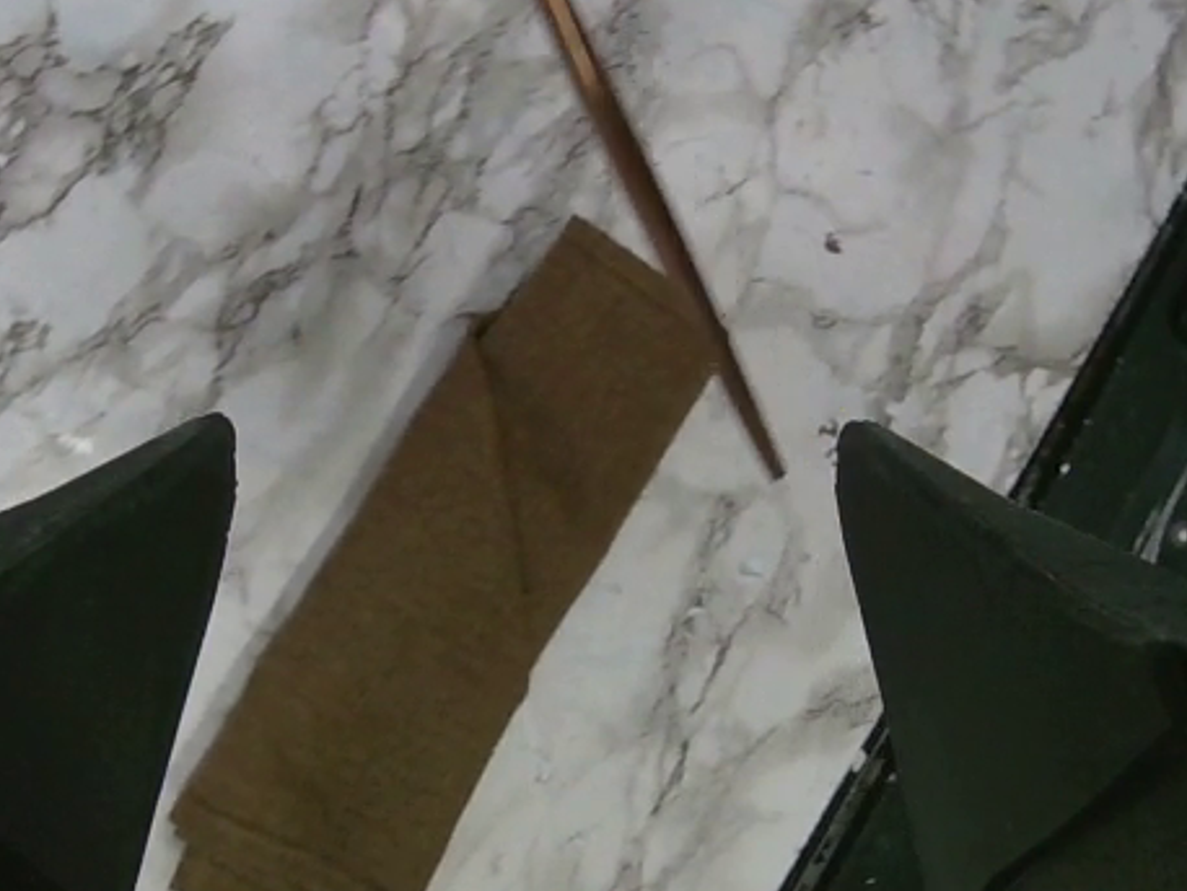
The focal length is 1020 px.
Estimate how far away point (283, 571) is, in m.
0.351
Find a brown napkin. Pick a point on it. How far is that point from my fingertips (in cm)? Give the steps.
Where the fingertips would meet: pixel (532, 444), depth ≈ 14.9 cm
Brown napkin: pixel (320, 809), depth ≈ 32.5 cm
Ahead = object depth - fingertip depth = 32.5 - 14.9 = 17.6 cm
Right of the fingertips ≈ -7.7 cm
Down from the fingertips ≈ 14.0 cm
Straight-line distance = sqrt(ahead^2 + right^2 + down^2) = sqrt(17.6^2 + (-7.7)^2 + 14.0^2) = 23.8 cm
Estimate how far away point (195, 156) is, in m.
0.351
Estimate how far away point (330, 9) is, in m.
0.371
